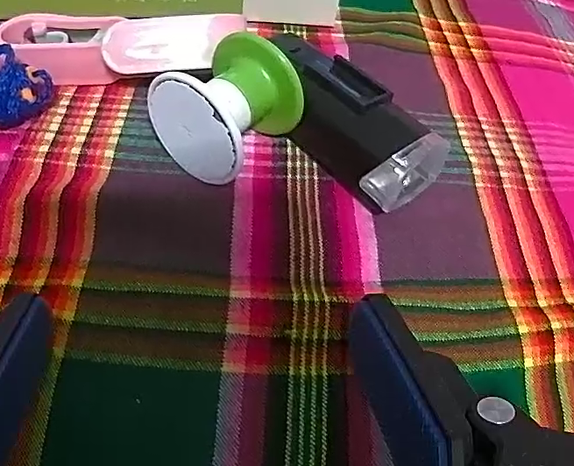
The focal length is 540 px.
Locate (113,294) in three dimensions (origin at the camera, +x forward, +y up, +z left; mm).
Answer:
(125, -16, 41)

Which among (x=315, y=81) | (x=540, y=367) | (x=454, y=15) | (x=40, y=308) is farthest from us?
(x=454, y=15)

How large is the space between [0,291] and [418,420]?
0.331ft

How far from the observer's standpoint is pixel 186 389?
115mm

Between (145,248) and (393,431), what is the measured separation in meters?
0.077

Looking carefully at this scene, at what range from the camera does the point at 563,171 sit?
0.173 metres

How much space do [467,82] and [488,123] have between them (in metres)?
0.023

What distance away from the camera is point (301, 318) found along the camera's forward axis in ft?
0.425

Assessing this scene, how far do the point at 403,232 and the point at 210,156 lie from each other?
0.188 feet

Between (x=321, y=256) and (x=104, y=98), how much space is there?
8.9cm

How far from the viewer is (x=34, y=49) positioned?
0.154 m

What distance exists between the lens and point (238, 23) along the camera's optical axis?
0.553 feet

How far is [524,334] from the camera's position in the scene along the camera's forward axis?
133 mm

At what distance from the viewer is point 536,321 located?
136 mm

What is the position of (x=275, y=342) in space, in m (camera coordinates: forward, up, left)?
(0.125, -0.026, 0.002)

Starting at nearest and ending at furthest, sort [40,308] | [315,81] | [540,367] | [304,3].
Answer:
[40,308] → [540,367] → [315,81] → [304,3]

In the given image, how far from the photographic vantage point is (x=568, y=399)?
0.403ft

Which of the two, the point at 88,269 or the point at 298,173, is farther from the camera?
the point at 298,173

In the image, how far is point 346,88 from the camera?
0.148m

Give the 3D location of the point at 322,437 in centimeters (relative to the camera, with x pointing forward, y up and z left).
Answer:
(11.3, -4.5, -0.9)

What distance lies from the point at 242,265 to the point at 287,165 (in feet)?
0.123

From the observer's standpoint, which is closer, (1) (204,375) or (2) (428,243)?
(1) (204,375)
